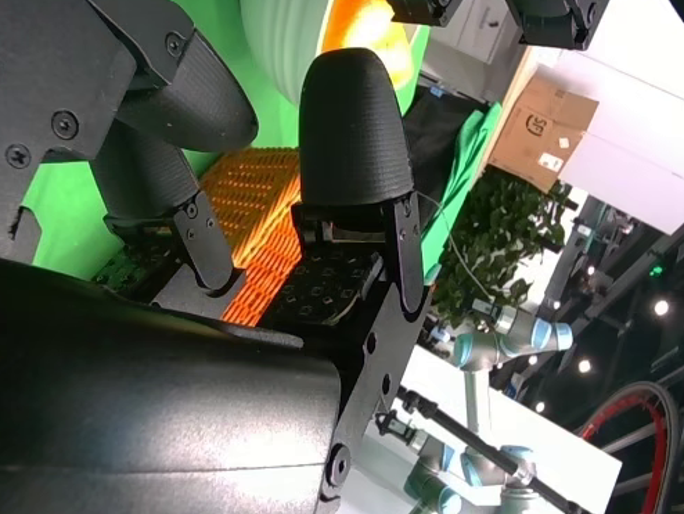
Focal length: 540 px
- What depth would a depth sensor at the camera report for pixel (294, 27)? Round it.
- 32 centimetres.
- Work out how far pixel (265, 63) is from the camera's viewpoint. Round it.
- 36 centimetres.
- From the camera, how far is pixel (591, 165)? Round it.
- 274 centimetres.
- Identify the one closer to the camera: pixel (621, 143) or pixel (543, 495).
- Pixel (543, 495).
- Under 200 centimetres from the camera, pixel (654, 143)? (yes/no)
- No.
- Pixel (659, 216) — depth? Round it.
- 281 centimetres.
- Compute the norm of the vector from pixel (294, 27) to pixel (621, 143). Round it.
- 266 centimetres.
